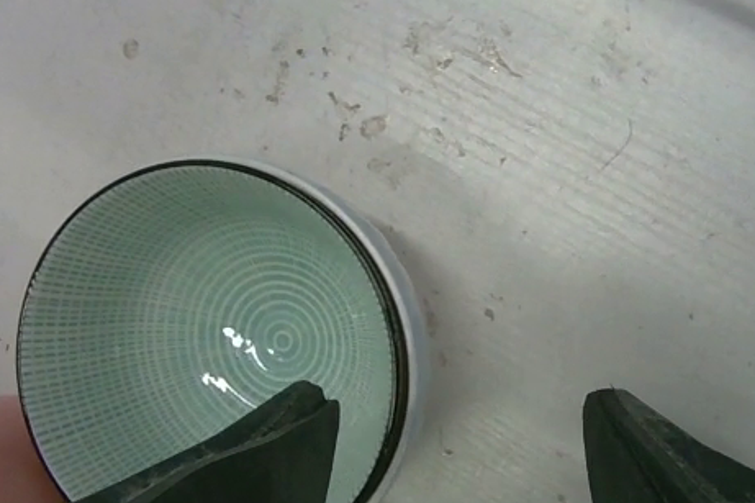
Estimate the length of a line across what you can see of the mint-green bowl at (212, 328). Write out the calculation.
Physical size: about 11.4 cm
Opposite edges: (21, 303), (421, 382)
Size in pixels = sqrt((421 - 21)^2 + (382 - 303)^2) = 408 px
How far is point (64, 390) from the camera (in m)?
0.21
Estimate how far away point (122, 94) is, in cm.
26.4
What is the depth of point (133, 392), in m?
0.23
